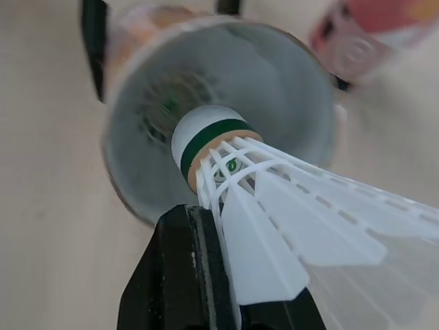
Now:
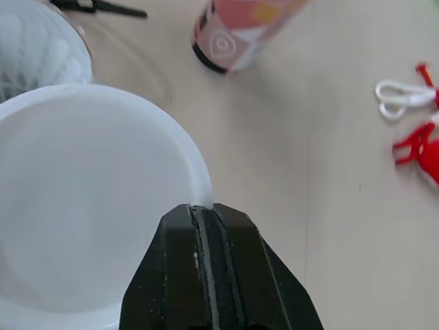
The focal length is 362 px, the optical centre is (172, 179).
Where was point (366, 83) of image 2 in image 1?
out of view
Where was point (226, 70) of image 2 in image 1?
[350, 85]
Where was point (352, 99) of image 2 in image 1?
out of view
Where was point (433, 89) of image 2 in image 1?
out of view
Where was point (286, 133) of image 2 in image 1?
[428, 153]
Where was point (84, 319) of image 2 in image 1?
out of view
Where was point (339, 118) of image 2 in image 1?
out of view
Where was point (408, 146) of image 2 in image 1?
out of view
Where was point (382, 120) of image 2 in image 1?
out of view
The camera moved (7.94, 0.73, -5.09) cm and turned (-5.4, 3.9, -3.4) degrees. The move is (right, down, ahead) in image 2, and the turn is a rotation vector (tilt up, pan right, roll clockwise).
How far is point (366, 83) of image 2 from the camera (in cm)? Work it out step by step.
Same point in image 1: out of view, so can't triangulate
Depth by eye ~ 41.6 cm
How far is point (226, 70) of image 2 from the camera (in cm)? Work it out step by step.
Same point in image 1: (350, 85)
Lens distortion: small
Without the rotation = (350, 85) rotated by (5.4, -3.9, 3.4) degrees = (331, 61)
Disparity in x = 331 - 226 = 105 px
Pixels from centre = 331 - 172 = 159 px
Depth = (focal length * move right - pixels from centre * move ahead) / disparity = (362 * 7.94 - 159 * (-5.09)) / 105 = (2874.28 - (-809.31)) / 105 = 3683.59 / 105 = 35.1 cm
